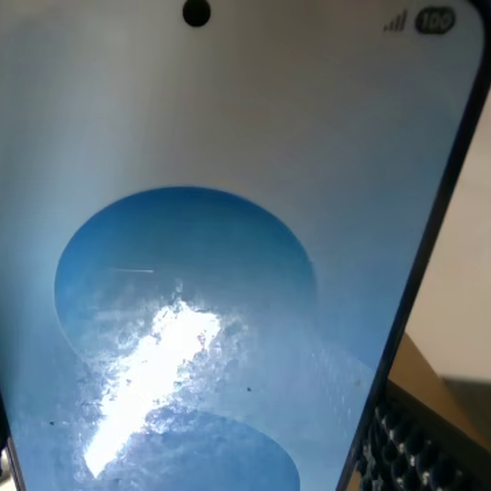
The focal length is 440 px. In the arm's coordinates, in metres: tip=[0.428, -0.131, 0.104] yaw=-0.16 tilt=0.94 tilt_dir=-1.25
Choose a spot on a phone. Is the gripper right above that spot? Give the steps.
Phone: pixel (197, 150)
Where the gripper would land: (181, 402)
Error right in the picture: about 0.021 m
Error up in the picture: about 0.045 m
Picture right, in the arm's axes = (cos(yaw), sin(yaw)) = (cos(-0.16), sin(-0.16)) = (0.987, -0.159)
Picture up, in the arm's axes = (-sin(yaw), cos(yaw)) = (0.159, 0.987)
Move = error right * picture right + error up * picture up = 0.021 * (0.987, -0.159) + 0.045 * (0.159, 0.987) = (0.028, 0.041) m
Goal = tip + move = (0.428, -0.131) + (0.028, 0.041) = (0.456, -0.090) m
Length of the move = sqrt(0.028^2 + 0.041^2) = 0.050 m
Lined up (within 0.02 m)? 0.050 >= 0.02, so no
